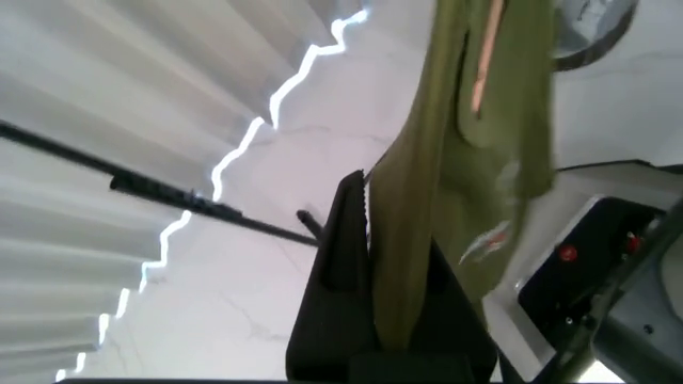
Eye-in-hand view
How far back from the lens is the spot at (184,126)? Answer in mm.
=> 1304 millimeters
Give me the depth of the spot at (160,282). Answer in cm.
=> 150.7 centimeters
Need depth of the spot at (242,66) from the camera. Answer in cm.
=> 131.3 centimeters
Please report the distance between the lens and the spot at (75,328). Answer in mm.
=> 1497 millimeters
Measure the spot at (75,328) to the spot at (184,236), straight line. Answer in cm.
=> 61.8 centimeters
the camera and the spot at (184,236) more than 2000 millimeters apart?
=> No
